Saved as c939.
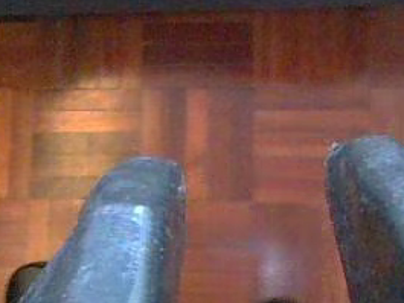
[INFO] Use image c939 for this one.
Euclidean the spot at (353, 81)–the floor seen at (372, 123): 2.2 inches
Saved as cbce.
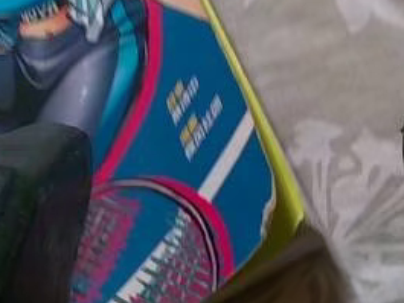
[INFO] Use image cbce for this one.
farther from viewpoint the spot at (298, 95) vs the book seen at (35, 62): The book seen at (35, 62)
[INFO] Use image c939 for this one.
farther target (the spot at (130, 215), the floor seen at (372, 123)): The floor seen at (372, 123)
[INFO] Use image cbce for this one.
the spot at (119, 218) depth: 5.5 inches
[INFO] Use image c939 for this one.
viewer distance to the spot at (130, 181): 3.2 inches
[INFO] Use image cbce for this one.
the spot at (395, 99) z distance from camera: 5.3 inches
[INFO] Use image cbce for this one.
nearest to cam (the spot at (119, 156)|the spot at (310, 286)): The spot at (310, 286)
